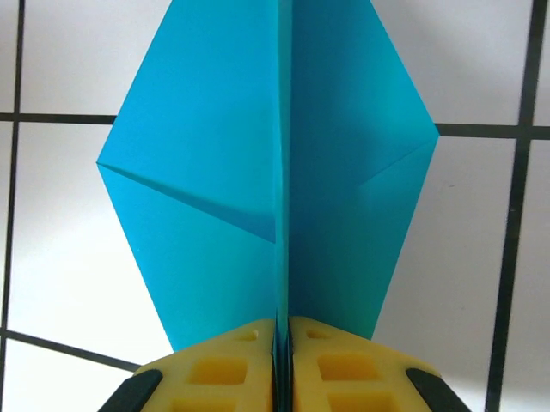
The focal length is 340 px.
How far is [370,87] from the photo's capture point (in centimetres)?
8.9

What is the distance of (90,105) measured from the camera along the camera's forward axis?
141mm

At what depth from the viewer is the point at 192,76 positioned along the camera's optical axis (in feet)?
0.30

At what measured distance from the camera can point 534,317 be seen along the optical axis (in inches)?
3.91

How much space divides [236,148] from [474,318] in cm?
8.8

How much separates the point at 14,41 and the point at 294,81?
0.14 m

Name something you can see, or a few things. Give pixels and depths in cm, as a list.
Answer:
- paper plane (259,172): 9.1 cm

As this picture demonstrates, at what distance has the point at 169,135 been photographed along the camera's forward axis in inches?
3.61

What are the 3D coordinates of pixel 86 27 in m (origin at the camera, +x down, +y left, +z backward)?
(-0.077, 0.079, -0.141)

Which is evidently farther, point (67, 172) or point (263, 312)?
point (67, 172)

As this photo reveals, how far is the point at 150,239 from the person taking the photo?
0.310 ft

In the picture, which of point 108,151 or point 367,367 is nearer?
point 367,367

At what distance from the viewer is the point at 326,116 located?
0.09 meters

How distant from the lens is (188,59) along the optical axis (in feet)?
0.30

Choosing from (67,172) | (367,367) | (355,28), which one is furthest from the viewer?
(67,172)

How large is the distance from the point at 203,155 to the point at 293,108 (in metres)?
0.03

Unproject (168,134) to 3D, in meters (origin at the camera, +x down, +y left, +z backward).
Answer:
(-0.020, 0.029, -0.092)

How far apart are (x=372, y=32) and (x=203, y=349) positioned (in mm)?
89
